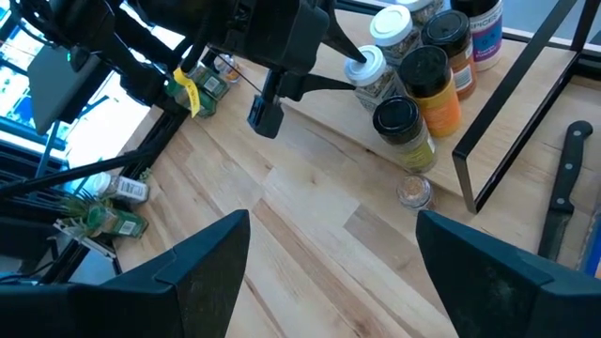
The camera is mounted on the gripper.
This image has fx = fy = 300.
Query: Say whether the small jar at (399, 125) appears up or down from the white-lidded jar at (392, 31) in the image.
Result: down
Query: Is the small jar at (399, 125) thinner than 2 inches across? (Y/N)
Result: Y.
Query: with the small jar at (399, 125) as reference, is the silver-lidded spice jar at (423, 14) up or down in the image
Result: up
